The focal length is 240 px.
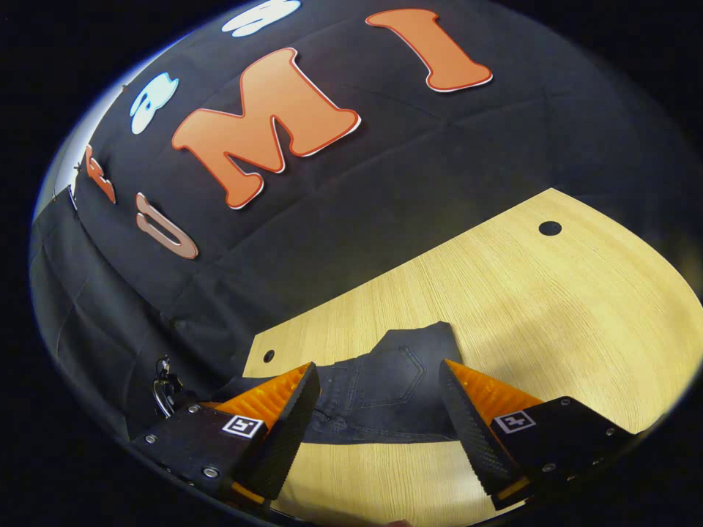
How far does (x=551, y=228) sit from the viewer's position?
1.225ft

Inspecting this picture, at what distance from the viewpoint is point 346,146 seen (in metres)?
0.397

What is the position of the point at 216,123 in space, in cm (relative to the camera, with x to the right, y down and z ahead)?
(-28.8, -32.8, 34.0)

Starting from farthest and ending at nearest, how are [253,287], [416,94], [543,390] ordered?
[253,287] > [416,94] > [543,390]

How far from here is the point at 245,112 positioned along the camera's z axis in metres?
0.331

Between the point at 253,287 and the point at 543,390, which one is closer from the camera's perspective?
the point at 543,390

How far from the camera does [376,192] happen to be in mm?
469

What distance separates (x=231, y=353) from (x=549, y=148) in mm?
1443

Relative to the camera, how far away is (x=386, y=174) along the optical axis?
0.440 m

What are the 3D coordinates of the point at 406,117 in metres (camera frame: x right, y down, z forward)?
(0.096, -0.314, 0.353)

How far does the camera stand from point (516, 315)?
0.305 meters

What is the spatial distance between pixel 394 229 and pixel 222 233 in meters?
0.437

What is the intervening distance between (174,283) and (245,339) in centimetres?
41.0

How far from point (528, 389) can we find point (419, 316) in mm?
271

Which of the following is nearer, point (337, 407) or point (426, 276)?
point (337, 407)

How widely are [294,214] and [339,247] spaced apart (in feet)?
0.475

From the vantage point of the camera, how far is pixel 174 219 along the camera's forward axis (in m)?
0.505

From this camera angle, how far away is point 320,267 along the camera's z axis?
2.018 ft

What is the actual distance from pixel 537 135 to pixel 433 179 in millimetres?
321

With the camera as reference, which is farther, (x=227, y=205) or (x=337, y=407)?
(x=227, y=205)

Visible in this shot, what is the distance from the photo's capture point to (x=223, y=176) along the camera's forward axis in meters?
0.428

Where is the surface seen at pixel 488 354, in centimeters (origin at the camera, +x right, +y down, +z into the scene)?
(20.7, 15.9, 29.0)

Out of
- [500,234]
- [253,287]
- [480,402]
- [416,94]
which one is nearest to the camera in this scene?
[480,402]
